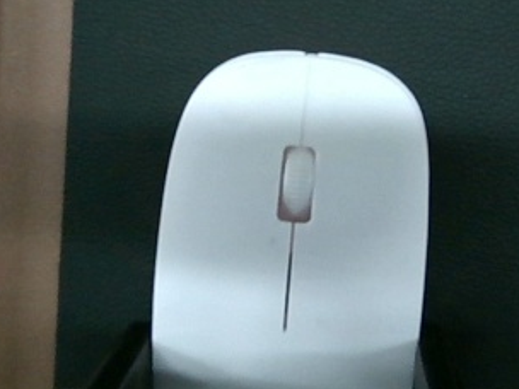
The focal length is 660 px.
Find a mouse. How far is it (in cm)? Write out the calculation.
Pixel: (294, 234)
Edges: (155, 274), (424, 289)
Size in pixels = √((424 − 155)² + (289 − 274)²) = 269 px
Actual size ≈ 5.8 cm
Depth = focal length × actual size / size in pixels = 660 × 5.8 / 269 = 14.2 cm
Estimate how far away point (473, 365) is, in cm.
17.8
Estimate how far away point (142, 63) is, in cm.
17.5
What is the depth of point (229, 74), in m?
0.144
